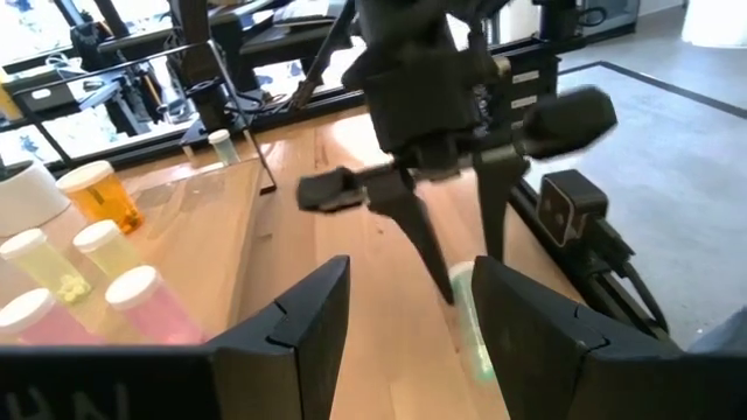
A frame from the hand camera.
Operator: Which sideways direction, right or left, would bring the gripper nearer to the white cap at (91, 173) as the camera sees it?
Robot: left
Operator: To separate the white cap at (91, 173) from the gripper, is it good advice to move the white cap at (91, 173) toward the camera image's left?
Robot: yes
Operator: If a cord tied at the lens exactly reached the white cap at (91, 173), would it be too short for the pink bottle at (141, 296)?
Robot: no
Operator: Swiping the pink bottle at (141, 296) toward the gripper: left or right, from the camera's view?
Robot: right
